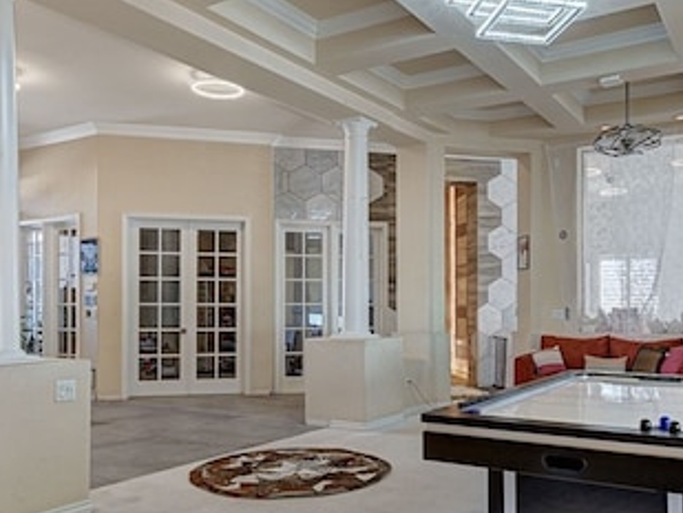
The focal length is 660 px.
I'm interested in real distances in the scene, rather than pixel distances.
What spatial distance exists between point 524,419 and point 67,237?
25.5 ft

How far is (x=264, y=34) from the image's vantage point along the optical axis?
4.92 metres

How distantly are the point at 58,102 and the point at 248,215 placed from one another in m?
2.41

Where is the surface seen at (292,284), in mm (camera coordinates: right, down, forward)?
(-612, 388, 8839)

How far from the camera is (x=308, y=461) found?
4.85 m

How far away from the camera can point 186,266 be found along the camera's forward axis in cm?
865

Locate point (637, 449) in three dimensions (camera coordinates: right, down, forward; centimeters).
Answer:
(100, 65, 211)

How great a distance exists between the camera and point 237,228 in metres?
8.74

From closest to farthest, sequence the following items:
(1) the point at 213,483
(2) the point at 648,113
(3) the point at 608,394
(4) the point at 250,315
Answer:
(3) the point at 608,394, (1) the point at 213,483, (2) the point at 648,113, (4) the point at 250,315

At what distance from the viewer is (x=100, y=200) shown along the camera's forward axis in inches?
331

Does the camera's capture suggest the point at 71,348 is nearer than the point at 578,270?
No

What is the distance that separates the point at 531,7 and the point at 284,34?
212cm

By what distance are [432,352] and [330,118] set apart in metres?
2.72

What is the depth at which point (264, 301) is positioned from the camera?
8.59m

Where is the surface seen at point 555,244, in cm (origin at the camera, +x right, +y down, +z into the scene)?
(252, -13, 761)

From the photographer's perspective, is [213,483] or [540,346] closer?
[213,483]

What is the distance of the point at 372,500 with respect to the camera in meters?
3.84

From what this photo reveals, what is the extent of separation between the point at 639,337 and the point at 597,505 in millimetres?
4856

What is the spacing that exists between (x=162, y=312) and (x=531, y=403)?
6363mm

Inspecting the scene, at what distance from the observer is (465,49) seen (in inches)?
199

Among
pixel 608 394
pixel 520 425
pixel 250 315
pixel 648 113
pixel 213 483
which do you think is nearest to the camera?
pixel 520 425

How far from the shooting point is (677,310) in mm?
6738
